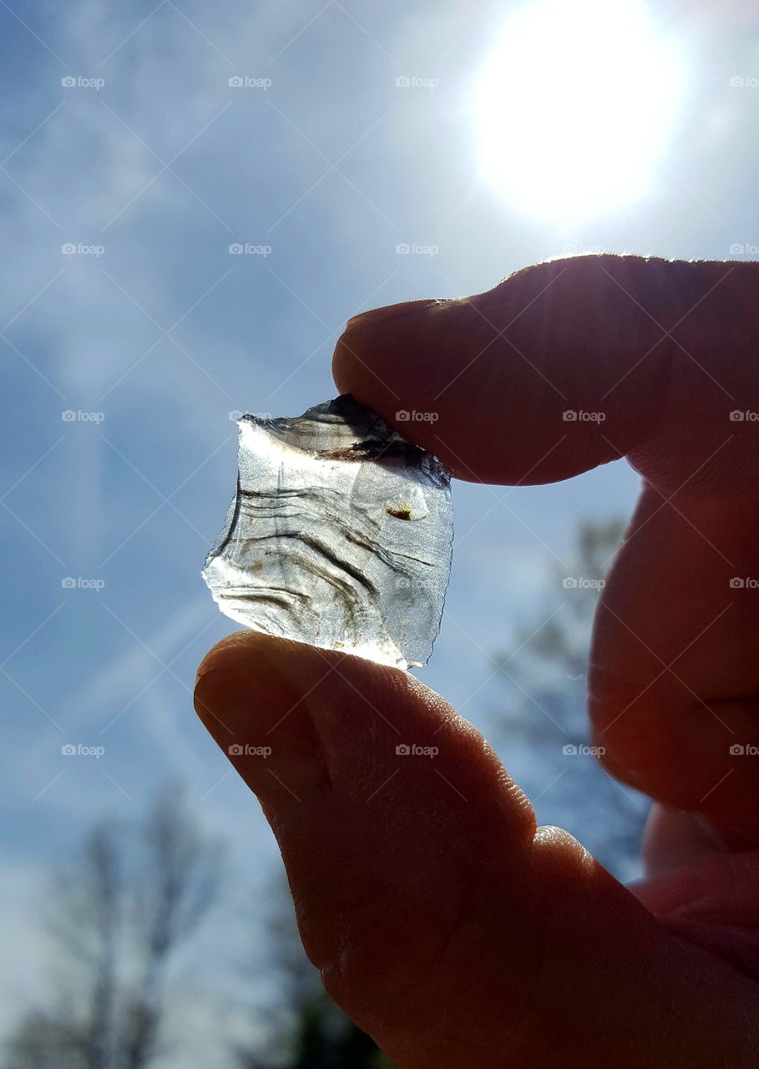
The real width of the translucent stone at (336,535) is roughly 0.024 m.
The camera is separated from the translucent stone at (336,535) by 0.087 m.
